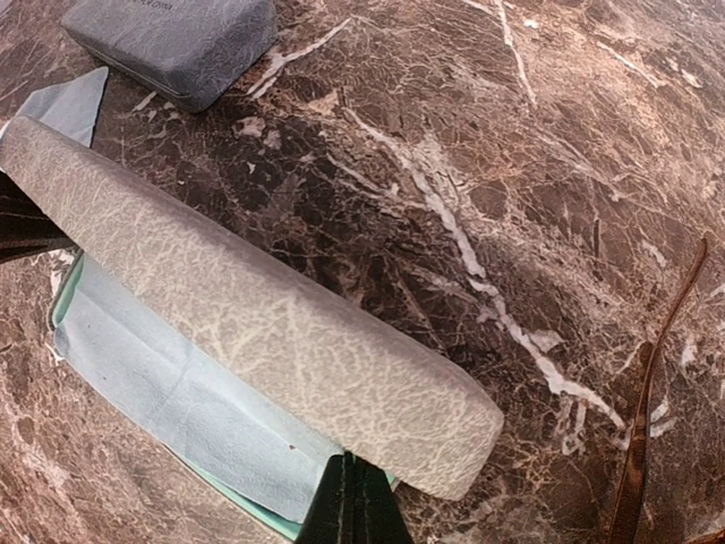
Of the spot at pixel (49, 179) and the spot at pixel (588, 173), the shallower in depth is the spot at pixel (49, 179).
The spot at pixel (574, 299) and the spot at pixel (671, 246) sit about 61 mm from each other.
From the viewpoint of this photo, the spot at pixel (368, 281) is 146 mm away.
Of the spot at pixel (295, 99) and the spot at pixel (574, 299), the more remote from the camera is the spot at pixel (295, 99).
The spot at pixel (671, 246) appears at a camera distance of 134 mm.
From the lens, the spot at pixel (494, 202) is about 148 mm away.
